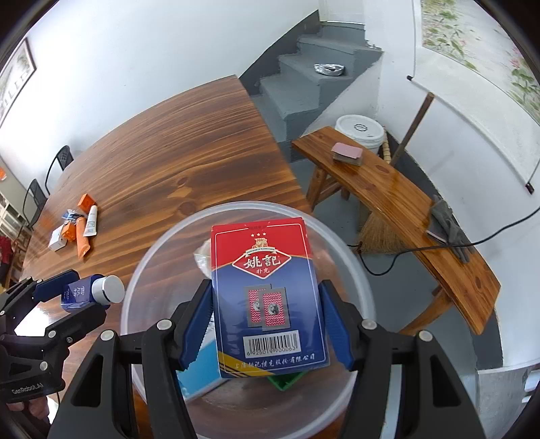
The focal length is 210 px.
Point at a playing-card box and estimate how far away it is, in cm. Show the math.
Position in the image: (267, 304)
Opposite edges: (213, 303), (318, 293)
Size in the image = √((318 − 213)² + (303 − 293)²) = 105 px
Physical size ≈ 5.5 cm
Distance = focal length × physical size / size in the image = 210 × 5.5 / 105 = 11.0 cm
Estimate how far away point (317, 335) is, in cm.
9.4
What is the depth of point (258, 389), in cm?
13.6
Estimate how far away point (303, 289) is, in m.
0.10
